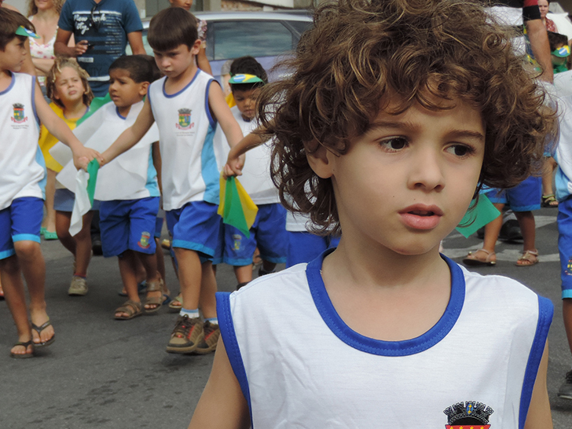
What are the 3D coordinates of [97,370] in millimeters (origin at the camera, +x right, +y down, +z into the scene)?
(-1037, 856, 4600)

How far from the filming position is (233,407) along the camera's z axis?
4.91 ft

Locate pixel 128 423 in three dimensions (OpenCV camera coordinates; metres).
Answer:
(-0.72, 0.96, 3.85)

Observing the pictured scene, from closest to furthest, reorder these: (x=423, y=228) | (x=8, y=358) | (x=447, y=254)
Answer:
1. (x=423, y=228)
2. (x=8, y=358)
3. (x=447, y=254)

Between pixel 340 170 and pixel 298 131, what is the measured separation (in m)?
0.20

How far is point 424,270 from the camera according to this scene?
4.99ft

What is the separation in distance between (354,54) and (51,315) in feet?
15.7

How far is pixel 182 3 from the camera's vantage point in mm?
8045

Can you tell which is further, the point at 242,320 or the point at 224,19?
the point at 224,19

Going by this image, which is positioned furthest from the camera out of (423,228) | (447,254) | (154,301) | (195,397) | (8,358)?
(447,254)

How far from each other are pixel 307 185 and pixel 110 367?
3092 millimetres

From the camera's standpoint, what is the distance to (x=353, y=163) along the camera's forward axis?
148 centimetres

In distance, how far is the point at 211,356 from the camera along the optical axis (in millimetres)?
4917

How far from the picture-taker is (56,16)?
8406 millimetres

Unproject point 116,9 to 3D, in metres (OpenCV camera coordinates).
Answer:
(-1.45, -1.76, 7.18)

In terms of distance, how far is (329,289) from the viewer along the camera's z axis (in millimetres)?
1538

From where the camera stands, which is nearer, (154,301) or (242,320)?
(242,320)

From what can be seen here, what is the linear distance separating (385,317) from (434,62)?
454mm

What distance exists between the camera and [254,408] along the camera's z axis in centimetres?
146

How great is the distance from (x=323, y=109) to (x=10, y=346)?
13.6 ft

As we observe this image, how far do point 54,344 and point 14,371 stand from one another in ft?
1.62

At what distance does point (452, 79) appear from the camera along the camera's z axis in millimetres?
1424
